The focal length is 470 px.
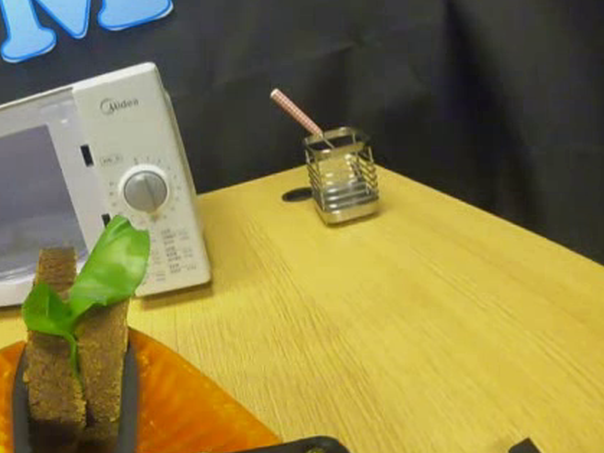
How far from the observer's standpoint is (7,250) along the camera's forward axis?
0.525 metres

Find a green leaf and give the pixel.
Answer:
[103, 277]

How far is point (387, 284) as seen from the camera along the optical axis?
408mm

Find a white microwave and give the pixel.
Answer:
(134, 185)

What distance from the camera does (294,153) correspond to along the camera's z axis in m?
0.882

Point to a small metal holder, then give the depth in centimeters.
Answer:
[340,175], 56.5 centimeters

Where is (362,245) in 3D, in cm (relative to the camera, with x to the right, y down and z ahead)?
(6.4, 2.4, 49.3)

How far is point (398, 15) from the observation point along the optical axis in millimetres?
826

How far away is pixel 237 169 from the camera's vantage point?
2.834ft

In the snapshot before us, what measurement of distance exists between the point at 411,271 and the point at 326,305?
85 millimetres

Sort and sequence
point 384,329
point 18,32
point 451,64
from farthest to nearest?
point 451,64 > point 18,32 > point 384,329

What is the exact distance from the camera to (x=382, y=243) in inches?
19.33

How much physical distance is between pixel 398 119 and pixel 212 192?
1.260 feet

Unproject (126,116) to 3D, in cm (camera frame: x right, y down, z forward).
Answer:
(-14.6, -10.8, 37.0)

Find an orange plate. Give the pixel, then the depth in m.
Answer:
(192, 416), 0.100 m

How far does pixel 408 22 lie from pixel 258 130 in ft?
1.269

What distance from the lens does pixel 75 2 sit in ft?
2.262

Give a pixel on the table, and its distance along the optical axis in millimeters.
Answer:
(408, 336), 332 millimeters

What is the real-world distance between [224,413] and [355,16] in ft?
2.871

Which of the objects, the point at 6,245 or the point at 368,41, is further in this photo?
the point at 368,41

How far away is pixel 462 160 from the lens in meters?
0.901

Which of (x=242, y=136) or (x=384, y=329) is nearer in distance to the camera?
(x=384, y=329)

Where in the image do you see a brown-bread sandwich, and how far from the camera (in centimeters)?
[77,372], 10.5 centimeters
